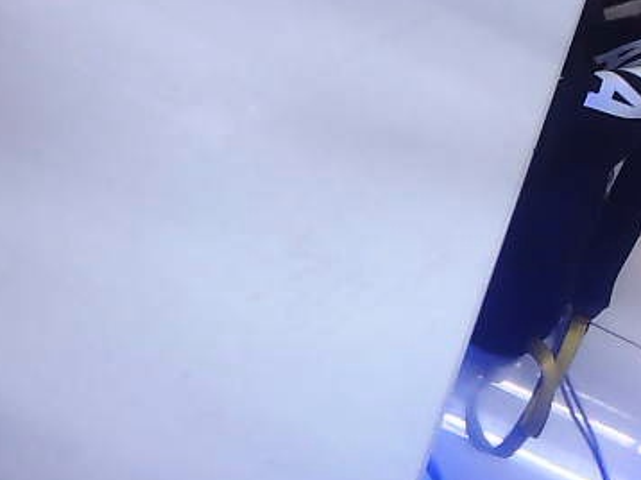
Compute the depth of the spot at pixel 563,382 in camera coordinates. I'd say 117.4 centimeters.
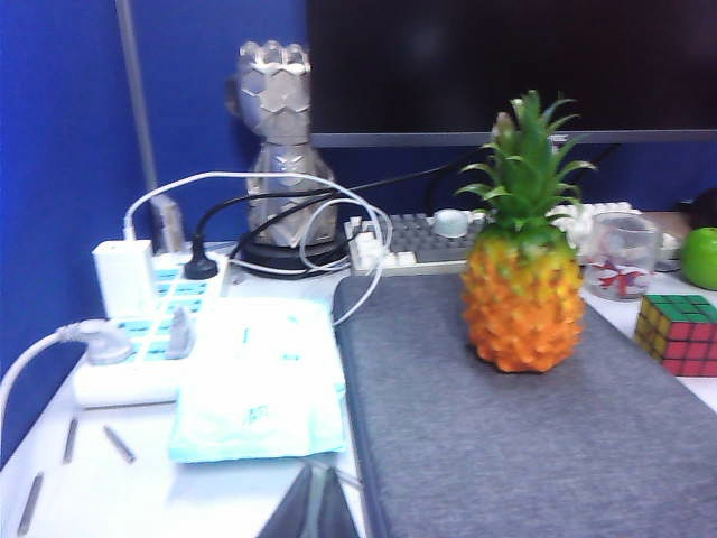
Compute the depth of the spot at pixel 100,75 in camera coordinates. I'd say 55.8 centimeters.
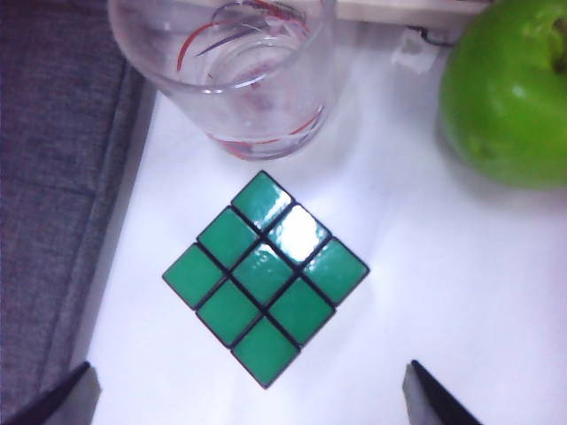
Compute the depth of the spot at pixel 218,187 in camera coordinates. I'd say 21.8 centimeters.
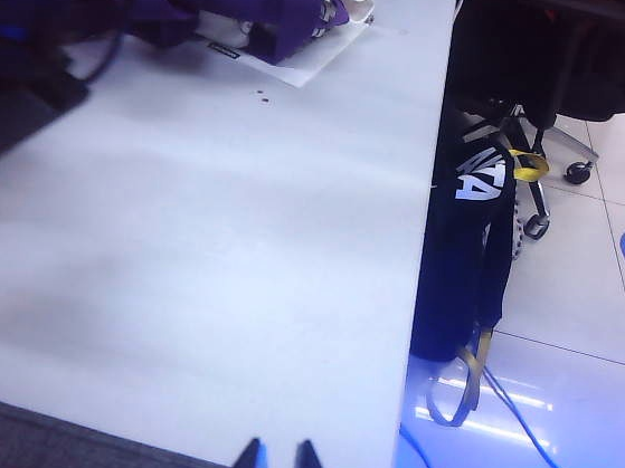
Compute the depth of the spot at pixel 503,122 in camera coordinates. I'd say 140.6 centimeters.
